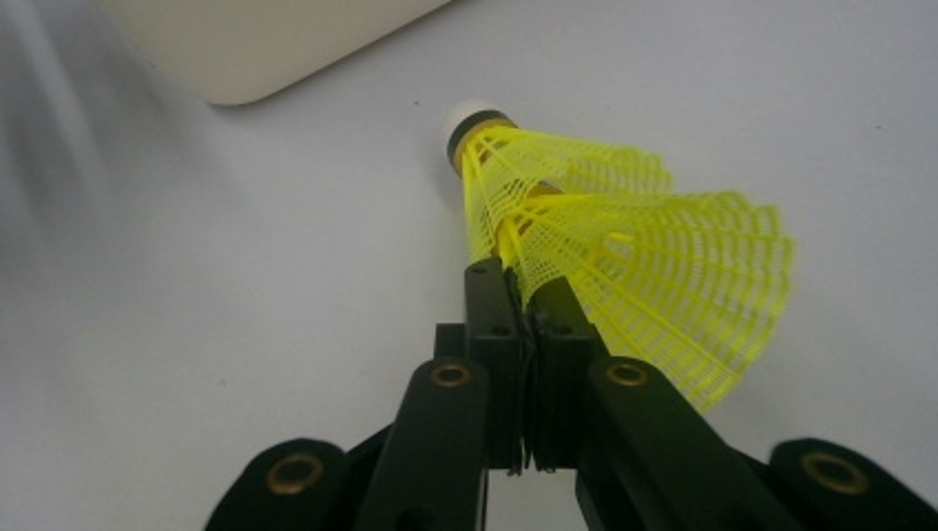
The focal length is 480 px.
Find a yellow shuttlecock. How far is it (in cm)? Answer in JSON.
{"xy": [673, 259], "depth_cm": 14.3}
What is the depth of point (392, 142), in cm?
19.6
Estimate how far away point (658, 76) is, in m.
0.20
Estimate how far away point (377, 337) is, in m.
0.17
